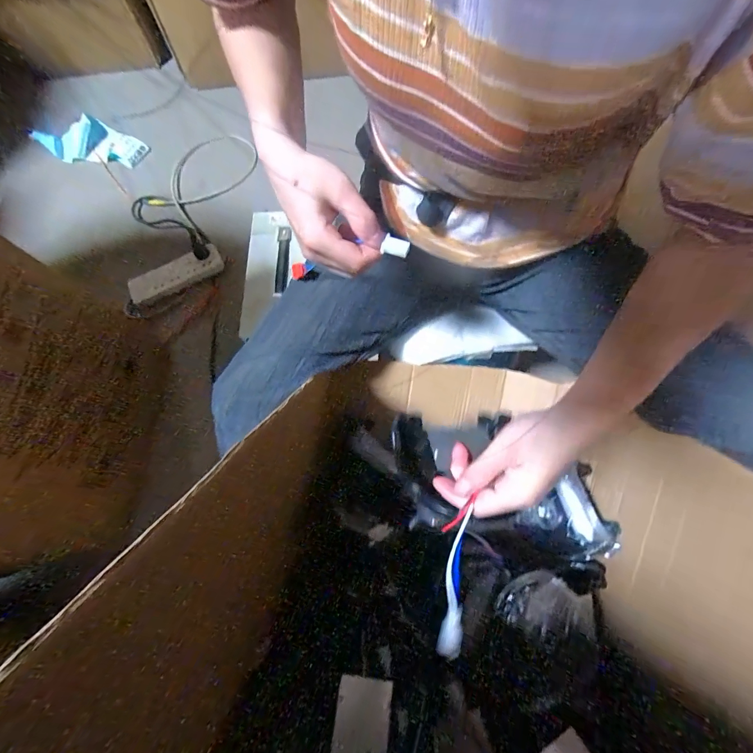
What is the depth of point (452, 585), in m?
0.240
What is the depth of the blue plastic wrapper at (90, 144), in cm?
98.7
